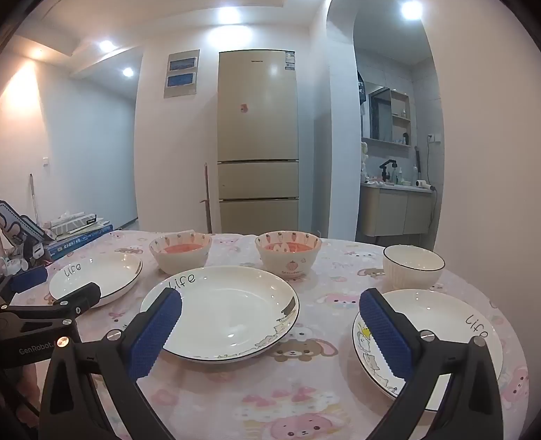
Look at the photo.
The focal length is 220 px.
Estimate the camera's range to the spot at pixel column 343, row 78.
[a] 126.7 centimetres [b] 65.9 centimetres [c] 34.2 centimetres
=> a
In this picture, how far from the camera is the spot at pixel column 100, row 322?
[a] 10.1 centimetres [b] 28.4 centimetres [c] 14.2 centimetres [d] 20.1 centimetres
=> d
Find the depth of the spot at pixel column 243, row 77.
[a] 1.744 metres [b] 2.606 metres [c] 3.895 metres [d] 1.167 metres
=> d
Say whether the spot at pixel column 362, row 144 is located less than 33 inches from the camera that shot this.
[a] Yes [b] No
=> b
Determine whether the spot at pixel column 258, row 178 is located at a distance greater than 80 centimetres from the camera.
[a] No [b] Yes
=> b
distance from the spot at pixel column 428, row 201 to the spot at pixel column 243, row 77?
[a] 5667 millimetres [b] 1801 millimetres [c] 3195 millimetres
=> b
